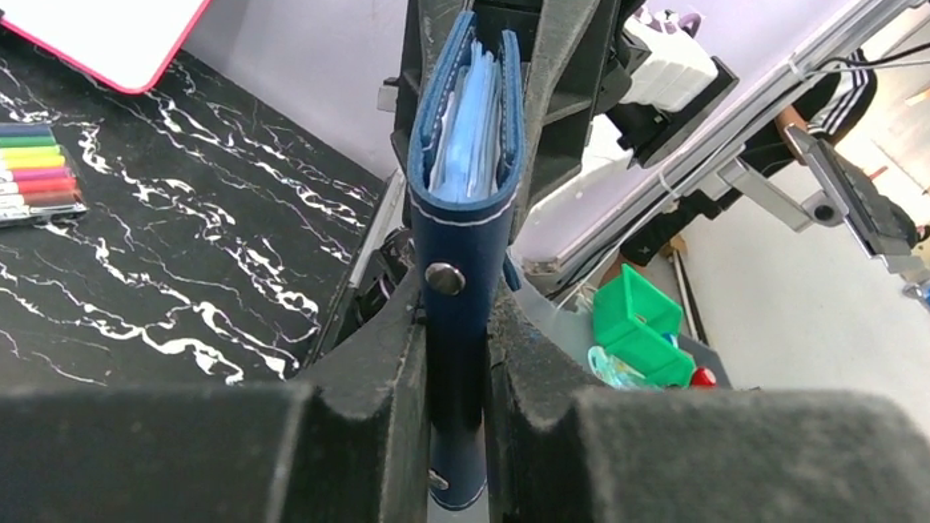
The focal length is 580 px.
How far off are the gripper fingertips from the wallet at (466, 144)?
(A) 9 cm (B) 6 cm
(B) 6 cm

